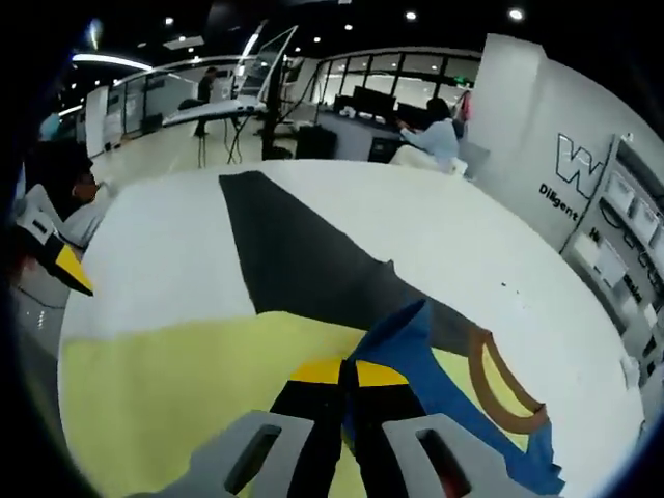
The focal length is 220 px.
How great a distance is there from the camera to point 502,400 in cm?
13.3

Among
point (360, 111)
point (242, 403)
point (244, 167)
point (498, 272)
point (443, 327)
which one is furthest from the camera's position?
point (360, 111)

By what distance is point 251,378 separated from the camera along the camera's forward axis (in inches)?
4.98

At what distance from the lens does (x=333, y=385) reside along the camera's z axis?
79mm

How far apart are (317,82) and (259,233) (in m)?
6.754

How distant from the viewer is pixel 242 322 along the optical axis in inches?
6.18

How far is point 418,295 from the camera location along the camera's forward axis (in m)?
0.222

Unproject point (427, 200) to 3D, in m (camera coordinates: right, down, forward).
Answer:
(0.190, -0.132, 0.456)

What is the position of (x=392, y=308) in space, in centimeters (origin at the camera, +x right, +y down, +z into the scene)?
(4.6, 4.6, 20.0)

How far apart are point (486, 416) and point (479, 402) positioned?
0.65 inches

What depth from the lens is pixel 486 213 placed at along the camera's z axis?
0.532 m

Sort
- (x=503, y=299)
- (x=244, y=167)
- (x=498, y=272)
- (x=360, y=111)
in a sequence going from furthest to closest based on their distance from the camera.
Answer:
(x=360, y=111)
(x=244, y=167)
(x=498, y=272)
(x=503, y=299)

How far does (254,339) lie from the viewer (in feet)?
0.489

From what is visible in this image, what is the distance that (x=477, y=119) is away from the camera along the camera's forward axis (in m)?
1.685

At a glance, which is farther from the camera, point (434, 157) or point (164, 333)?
point (434, 157)

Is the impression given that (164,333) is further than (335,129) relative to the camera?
No

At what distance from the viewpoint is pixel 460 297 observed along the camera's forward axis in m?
0.236

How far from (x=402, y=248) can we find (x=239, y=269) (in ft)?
0.660

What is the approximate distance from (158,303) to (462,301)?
1.056ft

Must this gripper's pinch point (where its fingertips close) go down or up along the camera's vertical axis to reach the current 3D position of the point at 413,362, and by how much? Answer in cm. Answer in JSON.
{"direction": "down", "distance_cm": 2.5}

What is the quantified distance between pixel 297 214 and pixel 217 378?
0.227 meters

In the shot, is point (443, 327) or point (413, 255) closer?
point (443, 327)

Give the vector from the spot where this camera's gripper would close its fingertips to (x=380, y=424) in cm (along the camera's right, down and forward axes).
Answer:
(0.0, -0.4, -7.5)

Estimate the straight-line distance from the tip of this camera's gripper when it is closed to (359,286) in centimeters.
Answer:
8.9

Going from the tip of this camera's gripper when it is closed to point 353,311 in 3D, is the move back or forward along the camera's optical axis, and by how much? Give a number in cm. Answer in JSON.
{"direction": "forward", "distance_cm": 6.1}

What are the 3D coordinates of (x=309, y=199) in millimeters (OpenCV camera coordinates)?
(-53, -94, 335)

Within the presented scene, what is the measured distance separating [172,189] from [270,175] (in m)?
0.195
